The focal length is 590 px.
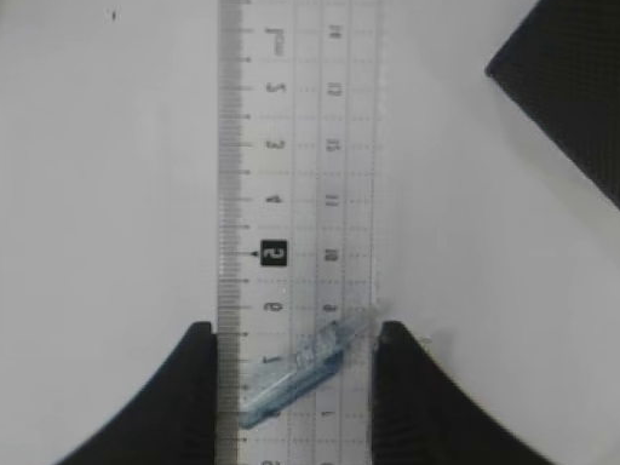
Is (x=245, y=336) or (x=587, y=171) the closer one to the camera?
(x=245, y=336)

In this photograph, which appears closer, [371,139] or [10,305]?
[371,139]

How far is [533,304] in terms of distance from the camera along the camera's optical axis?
210mm

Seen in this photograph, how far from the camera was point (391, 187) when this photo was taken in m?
0.213

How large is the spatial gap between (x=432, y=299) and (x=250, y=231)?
119 mm

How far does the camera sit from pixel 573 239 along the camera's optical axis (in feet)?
0.683

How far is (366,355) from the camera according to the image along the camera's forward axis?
0.113m

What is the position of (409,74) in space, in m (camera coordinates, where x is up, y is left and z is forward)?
(0.057, -0.036, 0.213)

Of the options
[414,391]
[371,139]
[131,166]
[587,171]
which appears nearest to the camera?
[414,391]

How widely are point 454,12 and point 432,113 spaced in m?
0.037

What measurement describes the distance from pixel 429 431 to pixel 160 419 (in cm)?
3.6

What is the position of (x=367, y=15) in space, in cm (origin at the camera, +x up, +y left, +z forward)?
(4.0, -1.1, 11.0)

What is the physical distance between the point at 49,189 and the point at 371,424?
0.550ft

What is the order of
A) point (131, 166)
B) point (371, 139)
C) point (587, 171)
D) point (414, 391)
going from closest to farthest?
point (414, 391)
point (371, 139)
point (587, 171)
point (131, 166)

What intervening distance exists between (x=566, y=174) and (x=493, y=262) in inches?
1.54

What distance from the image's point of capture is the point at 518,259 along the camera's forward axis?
0.689 ft

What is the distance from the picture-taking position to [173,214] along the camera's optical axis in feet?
0.726

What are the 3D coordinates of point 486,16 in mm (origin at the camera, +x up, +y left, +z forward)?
(77, -62, 211)

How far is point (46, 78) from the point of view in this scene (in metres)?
0.227

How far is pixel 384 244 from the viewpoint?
214 millimetres

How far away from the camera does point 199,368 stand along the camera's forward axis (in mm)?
96

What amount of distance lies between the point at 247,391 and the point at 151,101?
14.2 centimetres

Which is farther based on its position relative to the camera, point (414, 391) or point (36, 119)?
point (36, 119)
